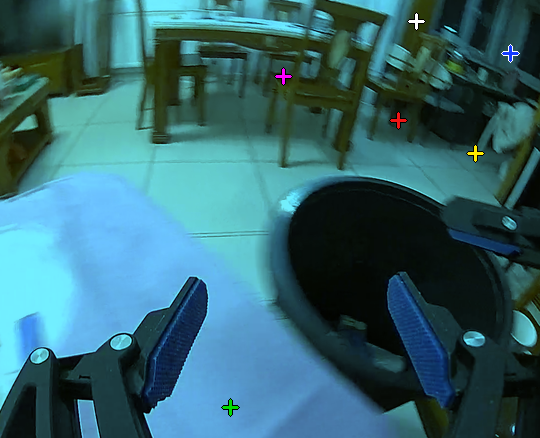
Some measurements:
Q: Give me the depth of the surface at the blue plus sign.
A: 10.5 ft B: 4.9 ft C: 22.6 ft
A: A
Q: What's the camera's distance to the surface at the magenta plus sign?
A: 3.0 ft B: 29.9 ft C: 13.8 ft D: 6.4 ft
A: D
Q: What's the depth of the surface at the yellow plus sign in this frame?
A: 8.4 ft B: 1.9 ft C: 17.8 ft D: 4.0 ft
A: A
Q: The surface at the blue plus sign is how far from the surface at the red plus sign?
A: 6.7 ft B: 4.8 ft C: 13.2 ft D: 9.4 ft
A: D
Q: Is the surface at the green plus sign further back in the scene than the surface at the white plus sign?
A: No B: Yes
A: A
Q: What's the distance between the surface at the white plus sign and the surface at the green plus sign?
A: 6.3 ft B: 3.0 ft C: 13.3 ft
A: C
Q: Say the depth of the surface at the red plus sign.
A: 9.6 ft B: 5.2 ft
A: A
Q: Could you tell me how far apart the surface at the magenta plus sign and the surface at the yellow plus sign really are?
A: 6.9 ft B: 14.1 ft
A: A
